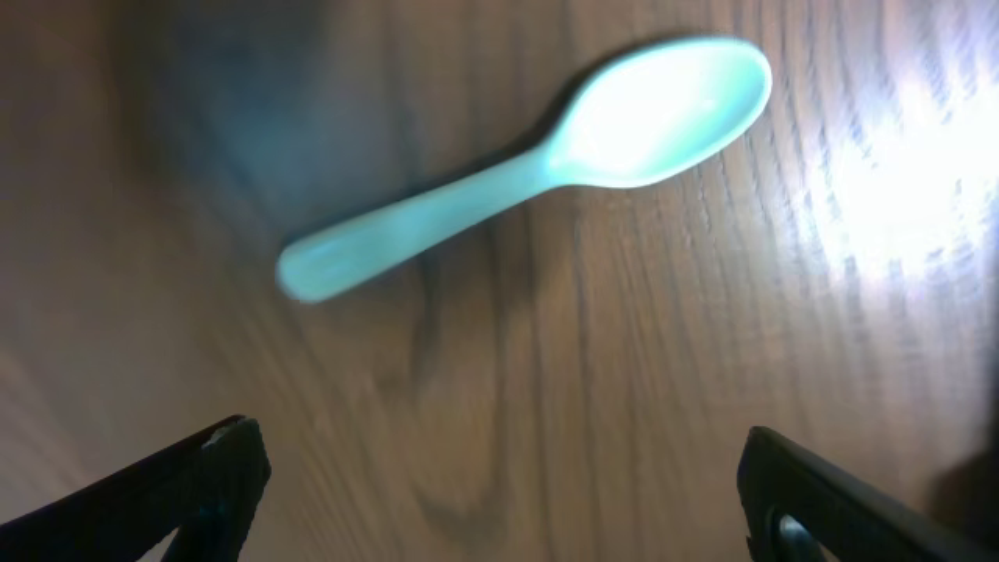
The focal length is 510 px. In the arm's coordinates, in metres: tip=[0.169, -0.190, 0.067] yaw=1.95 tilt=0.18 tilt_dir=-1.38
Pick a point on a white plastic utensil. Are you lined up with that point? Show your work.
White plastic utensil: pixel (675, 99)
Where the gripper would land: (540, 291)
Error right in the image ~ 0.034 m
Error up in the image ~ 0.062 m
Image right, in the arm's axes = (cos(yaw), sin(yaw)) = (cos(1.95), sin(1.95)) = (-0.370, 0.929)
Image up, in the arm's axes = (-sin(yaw), cos(yaw)) = (-0.929, -0.370)
Move = error right * image right + error up * image up = 0.034 * (-0.370, 0.929) + 0.062 * (-0.929, -0.370) = (-0.070, 0.009) m
Goal = tip + move = (0.169, -0.190) + (-0.070, 0.009) = (0.099, -0.181) m
Distance to move = sqrt((-0.070)**2 + 0.009**2) = 0.071 m
Lined up (within 0.02 m)? 0.071 >= 0.02, so no
